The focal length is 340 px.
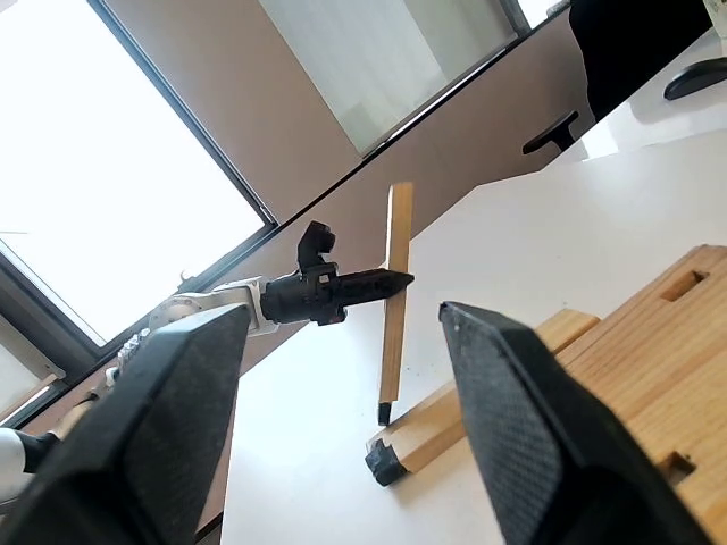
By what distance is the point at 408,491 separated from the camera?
0.292m

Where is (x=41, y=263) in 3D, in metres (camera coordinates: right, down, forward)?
(-1.177, -0.105, 1.297)

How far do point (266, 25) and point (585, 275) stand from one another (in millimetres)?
1441

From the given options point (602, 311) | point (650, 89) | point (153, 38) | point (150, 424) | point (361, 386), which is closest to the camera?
point (150, 424)

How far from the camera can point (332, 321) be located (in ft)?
1.096

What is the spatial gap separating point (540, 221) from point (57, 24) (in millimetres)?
1682

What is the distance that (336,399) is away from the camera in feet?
1.596

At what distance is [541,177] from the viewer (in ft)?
2.236

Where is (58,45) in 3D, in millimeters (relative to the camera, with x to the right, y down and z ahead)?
(-1034, -863, 1179)

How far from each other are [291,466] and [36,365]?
143.0cm

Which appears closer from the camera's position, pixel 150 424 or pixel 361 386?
pixel 150 424

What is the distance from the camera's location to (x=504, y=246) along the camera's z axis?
1.789 ft

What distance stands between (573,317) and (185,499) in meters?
0.331

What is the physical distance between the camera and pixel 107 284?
136.5 centimetres

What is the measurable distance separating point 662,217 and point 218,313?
471mm

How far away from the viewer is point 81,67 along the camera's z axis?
1209 millimetres

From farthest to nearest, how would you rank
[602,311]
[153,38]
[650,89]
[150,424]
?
[153,38] > [650,89] > [602,311] > [150,424]

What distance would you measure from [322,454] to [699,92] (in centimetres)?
80.5

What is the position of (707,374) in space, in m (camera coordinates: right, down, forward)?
(0.209, 0.049, 0.202)

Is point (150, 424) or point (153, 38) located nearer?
point (150, 424)

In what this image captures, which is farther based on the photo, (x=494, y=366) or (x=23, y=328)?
(x=23, y=328)

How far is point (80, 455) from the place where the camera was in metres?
0.051

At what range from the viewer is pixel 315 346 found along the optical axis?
714mm
